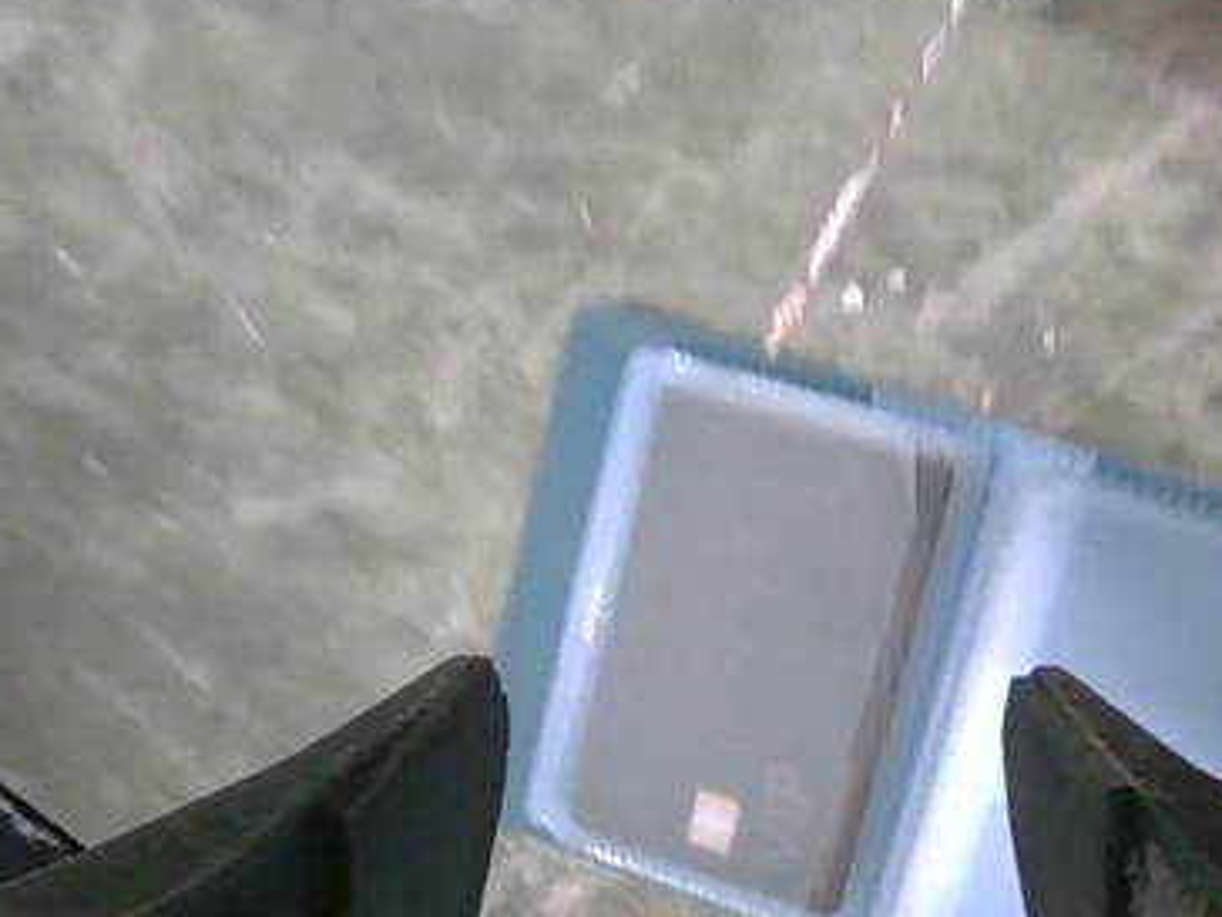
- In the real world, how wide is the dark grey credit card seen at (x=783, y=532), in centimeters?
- Somewhere near 5.7 cm.
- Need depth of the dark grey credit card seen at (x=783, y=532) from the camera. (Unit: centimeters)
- Looks like 24.6 cm.
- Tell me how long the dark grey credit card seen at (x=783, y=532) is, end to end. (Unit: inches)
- That's around 3.6 in.
